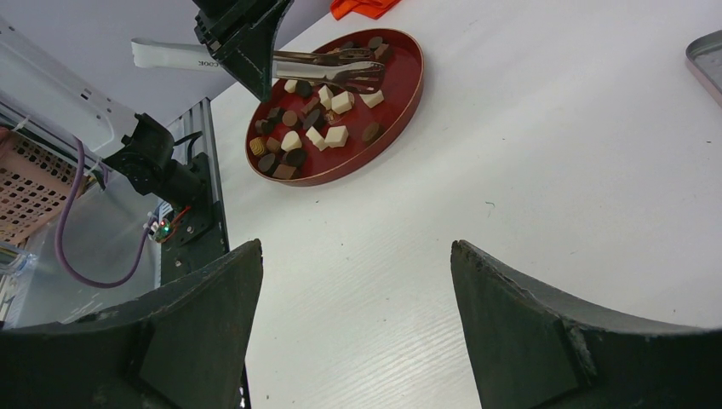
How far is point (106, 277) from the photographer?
60.9cm

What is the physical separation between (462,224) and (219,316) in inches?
11.65

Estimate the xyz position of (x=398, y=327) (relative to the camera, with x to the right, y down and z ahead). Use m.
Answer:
(0.036, 0.112, 0.338)

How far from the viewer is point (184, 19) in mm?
716

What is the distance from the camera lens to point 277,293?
0.426 m

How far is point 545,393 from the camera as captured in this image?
7.3 cm

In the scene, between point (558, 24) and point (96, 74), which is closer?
point (558, 24)

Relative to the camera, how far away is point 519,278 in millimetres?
102

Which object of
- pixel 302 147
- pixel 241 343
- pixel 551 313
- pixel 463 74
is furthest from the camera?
pixel 302 147

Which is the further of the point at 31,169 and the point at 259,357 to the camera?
the point at 31,169

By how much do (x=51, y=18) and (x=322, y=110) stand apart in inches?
20.74

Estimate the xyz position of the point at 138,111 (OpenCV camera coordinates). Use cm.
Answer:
(-48.1, -20.6, 79.6)

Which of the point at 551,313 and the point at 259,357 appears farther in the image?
the point at 259,357

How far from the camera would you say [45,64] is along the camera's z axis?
43.1 centimetres

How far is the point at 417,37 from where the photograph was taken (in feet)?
1.866

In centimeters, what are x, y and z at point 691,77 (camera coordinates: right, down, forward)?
(30.4, -11.7, 33.4)

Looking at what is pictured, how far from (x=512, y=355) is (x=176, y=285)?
87 millimetres

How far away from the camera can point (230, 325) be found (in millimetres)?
110

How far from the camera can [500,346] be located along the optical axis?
0.097 meters

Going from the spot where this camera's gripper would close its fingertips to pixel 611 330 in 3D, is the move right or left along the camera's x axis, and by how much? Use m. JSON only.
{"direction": "right", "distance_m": 0.041}

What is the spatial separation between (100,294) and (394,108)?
0.549m

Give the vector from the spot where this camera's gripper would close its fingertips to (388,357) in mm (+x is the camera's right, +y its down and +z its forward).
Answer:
(28, 118, 177)

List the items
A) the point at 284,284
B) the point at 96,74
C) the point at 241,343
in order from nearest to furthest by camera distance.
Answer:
the point at 241,343 < the point at 284,284 < the point at 96,74

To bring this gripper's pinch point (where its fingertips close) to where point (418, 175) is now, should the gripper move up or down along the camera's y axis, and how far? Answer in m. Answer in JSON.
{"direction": "up", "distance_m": 0.052}

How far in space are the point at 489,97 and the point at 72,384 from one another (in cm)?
45.5

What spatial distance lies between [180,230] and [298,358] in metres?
0.317

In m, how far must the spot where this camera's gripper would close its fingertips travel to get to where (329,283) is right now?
0.260
